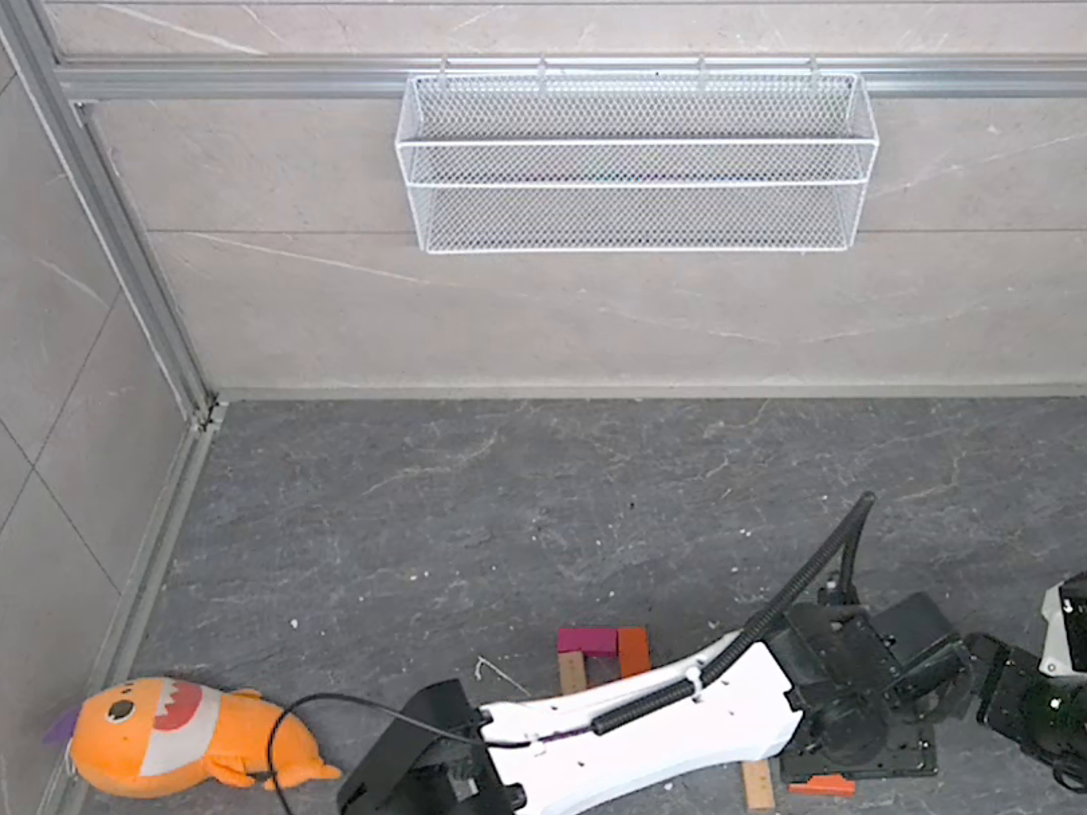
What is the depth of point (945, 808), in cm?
90.0
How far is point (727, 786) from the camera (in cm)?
91.2
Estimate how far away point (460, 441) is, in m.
1.191
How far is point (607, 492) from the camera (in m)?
1.138
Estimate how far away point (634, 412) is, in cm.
122.3
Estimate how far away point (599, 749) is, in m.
0.496
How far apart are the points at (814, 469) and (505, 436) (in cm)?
37.3
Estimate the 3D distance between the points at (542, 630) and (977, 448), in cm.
57.7
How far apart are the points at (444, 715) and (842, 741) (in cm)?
25.2
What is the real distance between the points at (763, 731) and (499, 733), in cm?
14.9
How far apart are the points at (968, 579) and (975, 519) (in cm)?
8.7
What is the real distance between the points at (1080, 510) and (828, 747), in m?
0.673
